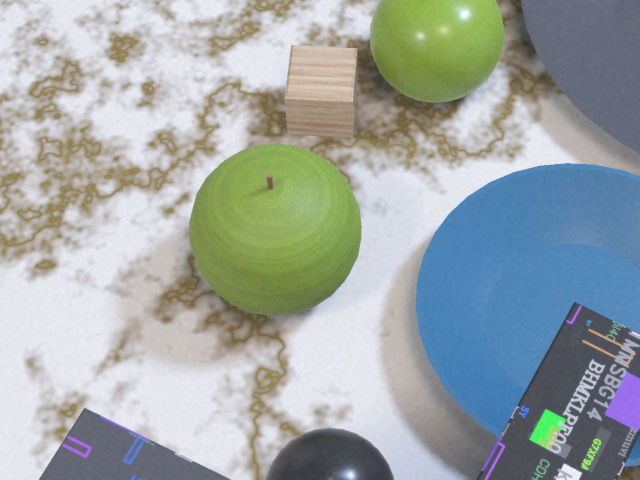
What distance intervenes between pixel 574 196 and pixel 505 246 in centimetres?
4.3

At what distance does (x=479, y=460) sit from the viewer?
0.539 metres

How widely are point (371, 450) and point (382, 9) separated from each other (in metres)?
0.234

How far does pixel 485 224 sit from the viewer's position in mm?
582

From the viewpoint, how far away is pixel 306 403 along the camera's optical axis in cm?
55.5

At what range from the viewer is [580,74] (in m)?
0.627

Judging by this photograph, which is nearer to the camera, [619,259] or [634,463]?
[634,463]

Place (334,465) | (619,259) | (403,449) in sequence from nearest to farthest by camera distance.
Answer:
(334,465), (403,449), (619,259)

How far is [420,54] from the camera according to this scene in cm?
59.0

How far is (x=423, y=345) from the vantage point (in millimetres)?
542

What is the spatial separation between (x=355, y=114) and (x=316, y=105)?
3.8cm

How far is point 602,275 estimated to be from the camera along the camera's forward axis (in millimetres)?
580

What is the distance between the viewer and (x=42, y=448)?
1.796 ft

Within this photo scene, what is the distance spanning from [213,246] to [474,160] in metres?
0.164

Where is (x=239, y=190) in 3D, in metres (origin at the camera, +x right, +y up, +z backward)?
(-0.036, 0.022, -0.528)

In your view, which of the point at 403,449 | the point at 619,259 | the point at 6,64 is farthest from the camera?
the point at 6,64

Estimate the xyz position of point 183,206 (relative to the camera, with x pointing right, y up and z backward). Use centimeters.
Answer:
(-7.1, 1.7, -61.0)

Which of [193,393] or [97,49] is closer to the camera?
[193,393]

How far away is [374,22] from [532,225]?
0.133 m

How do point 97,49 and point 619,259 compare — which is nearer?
point 619,259

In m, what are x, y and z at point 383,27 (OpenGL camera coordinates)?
(0.032, 0.108, -0.601)

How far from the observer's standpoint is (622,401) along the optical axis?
1.184 feet

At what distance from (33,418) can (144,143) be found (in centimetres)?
16.1
